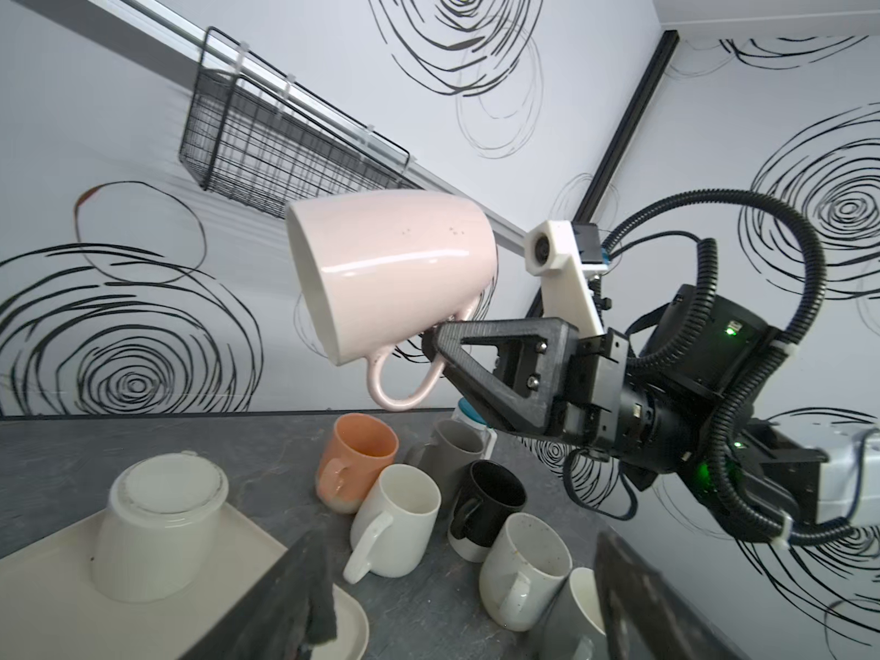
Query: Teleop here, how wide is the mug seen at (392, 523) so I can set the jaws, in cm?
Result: 8.9 cm
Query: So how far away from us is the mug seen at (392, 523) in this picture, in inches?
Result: 16.0 in
